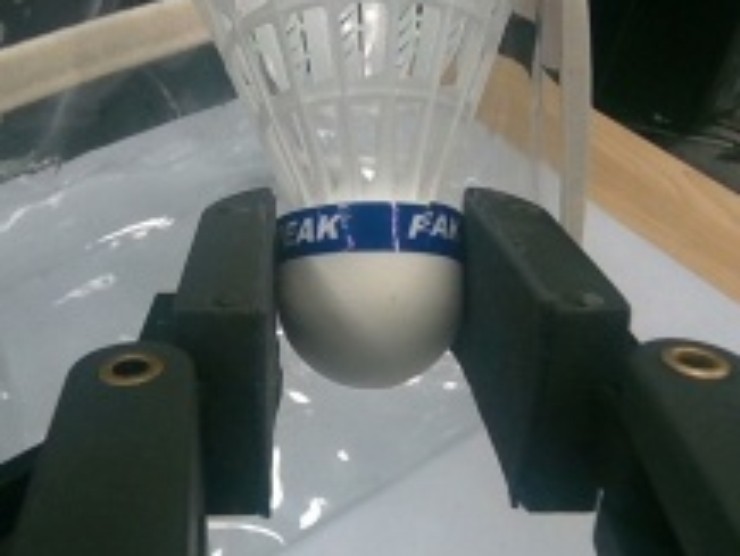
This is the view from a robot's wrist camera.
shuttlecock position in the image: (370, 117)
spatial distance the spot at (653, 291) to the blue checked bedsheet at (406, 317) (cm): Not in frame.
